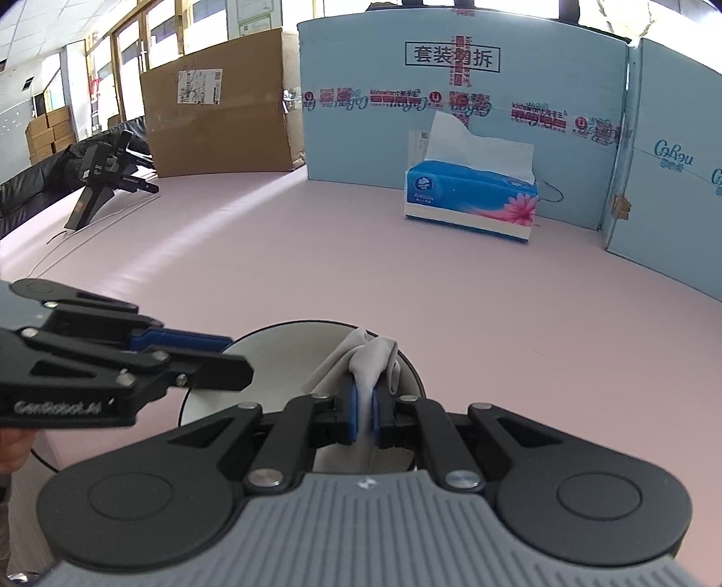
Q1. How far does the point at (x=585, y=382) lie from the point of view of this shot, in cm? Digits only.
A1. 19.7

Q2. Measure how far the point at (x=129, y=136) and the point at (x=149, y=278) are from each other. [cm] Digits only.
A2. 63.9

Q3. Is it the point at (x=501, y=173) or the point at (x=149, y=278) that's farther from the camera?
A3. point at (x=501, y=173)

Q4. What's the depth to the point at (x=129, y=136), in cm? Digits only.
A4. 64.5

